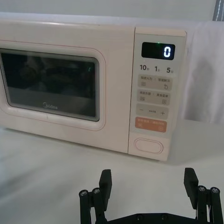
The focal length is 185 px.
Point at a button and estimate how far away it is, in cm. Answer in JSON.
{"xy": [148, 146], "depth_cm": 35.8}
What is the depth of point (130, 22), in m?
0.596
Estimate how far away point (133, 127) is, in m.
0.351
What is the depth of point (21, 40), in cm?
33.6
